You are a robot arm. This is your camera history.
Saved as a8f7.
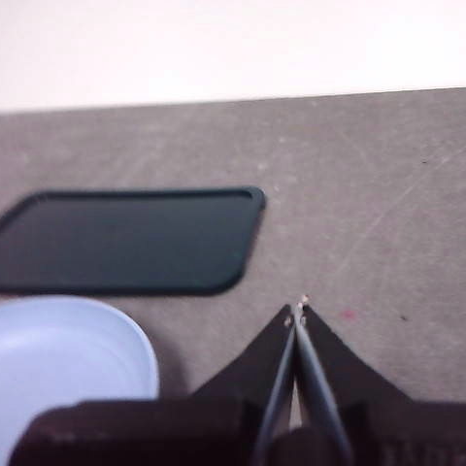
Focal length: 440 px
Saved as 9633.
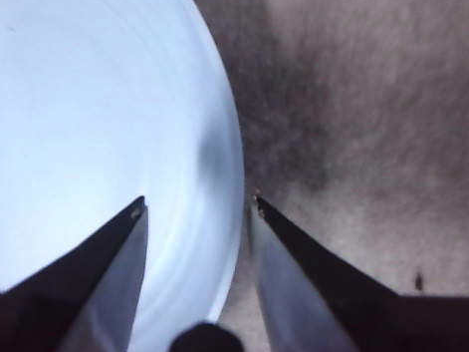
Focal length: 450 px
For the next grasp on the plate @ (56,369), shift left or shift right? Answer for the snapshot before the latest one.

left

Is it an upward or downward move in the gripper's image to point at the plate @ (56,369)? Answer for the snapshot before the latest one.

down

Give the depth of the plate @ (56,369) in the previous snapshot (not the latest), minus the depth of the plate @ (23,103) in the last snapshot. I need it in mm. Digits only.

106

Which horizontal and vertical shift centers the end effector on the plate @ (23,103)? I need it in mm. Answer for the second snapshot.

left 70; up 14

